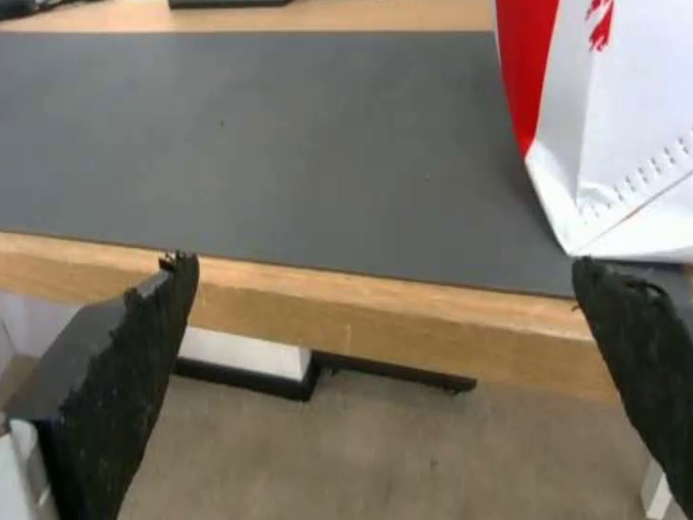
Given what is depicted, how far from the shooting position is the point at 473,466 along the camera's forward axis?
105.9 cm

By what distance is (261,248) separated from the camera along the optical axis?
0.24 m

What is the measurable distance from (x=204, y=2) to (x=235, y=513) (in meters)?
0.79

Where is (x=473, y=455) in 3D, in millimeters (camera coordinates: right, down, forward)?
(301, 347, 1079)

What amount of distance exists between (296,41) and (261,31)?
85 mm

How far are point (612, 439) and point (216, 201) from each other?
1131 millimetres

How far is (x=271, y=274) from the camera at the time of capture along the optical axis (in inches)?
9.16

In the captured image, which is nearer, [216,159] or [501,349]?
[501,349]

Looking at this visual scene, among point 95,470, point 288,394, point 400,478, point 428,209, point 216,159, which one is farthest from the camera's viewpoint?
point 288,394

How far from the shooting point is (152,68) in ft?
1.63

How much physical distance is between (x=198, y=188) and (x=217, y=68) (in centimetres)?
22.1

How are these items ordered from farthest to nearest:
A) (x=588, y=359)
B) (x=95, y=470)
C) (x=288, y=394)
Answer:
(x=288, y=394)
(x=588, y=359)
(x=95, y=470)

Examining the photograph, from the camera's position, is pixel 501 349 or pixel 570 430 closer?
pixel 501 349

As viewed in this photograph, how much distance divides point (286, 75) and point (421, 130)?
170 millimetres

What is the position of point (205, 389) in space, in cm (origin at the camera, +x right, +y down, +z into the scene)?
(-39.5, 27.1, 128.3)

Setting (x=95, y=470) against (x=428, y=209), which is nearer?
(x=95, y=470)

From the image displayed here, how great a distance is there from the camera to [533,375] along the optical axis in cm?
20.7

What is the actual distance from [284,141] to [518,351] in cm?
20.2

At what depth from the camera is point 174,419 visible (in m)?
1.22

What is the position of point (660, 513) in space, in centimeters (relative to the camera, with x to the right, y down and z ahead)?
(65.7, 39.9, 94.2)

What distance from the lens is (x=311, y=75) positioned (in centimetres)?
44.1

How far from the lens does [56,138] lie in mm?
370

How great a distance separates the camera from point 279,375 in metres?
1.24
